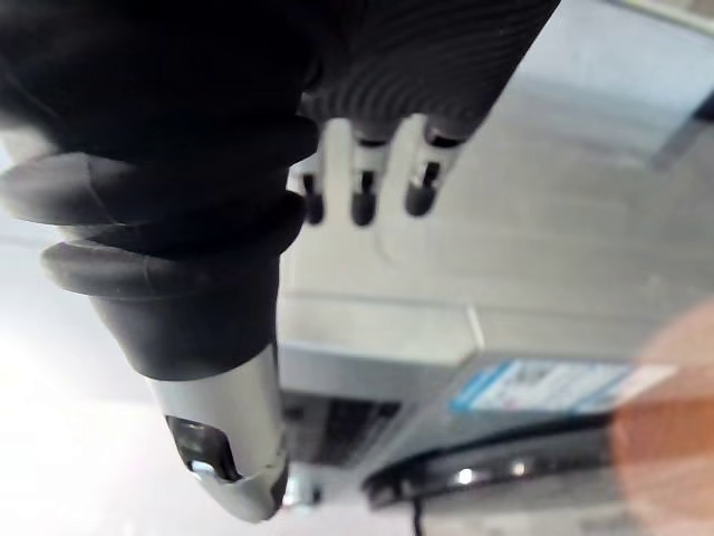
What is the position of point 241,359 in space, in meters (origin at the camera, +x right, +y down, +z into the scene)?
(-0.021, 0.015, 0.067)

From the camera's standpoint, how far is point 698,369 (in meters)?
0.249

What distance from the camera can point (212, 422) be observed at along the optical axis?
0.070 m

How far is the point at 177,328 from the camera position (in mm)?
60

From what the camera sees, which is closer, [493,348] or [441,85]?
[441,85]

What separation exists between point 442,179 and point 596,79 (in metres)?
0.632

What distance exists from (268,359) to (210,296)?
0.020 m

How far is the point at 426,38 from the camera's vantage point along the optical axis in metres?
0.058

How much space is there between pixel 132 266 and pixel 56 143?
18 mm

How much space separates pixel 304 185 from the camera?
16.4 cm

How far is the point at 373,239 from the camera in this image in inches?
11.67

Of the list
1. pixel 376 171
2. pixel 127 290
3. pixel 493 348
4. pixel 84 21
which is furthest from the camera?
pixel 493 348

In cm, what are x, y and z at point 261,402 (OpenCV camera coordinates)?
(-1.9, 2.6, 7.2)

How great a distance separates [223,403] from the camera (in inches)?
2.69

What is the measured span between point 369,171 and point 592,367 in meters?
0.219

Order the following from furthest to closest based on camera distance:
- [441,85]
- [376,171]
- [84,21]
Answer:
[376,171] → [441,85] → [84,21]

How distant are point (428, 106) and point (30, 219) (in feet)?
0.258

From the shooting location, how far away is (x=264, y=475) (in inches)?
3.19

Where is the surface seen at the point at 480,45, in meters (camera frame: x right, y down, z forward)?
(0.025, -0.044, 0.062)

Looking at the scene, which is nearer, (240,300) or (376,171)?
(240,300)

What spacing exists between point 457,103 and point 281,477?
10.4cm

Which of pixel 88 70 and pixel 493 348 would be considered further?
pixel 493 348

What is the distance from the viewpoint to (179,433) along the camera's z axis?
7.0 centimetres
